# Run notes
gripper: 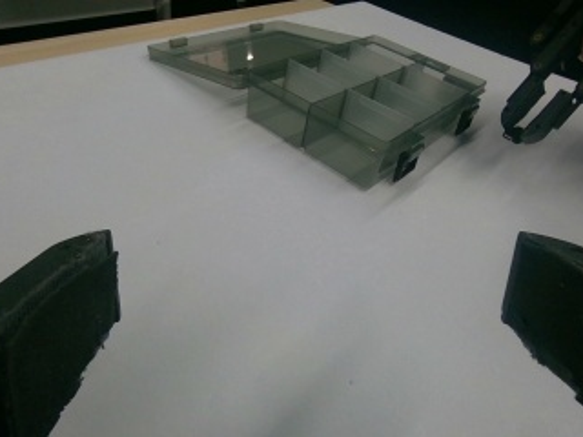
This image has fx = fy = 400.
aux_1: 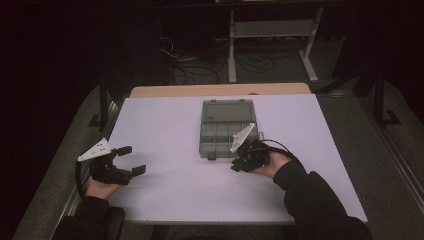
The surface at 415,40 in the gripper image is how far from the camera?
56.8 centimetres

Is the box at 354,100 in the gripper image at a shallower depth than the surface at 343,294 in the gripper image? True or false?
false

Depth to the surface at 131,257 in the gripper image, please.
21.4 centimetres

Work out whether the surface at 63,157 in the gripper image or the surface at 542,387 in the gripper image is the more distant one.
the surface at 63,157 in the gripper image

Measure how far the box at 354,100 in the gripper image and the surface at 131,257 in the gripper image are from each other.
20.5 centimetres

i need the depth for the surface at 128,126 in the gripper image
30.2 centimetres

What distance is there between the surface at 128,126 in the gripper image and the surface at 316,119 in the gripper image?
14.5 centimetres

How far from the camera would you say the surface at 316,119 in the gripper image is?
29.0 centimetres

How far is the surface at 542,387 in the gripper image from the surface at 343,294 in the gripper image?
10.7 centimetres

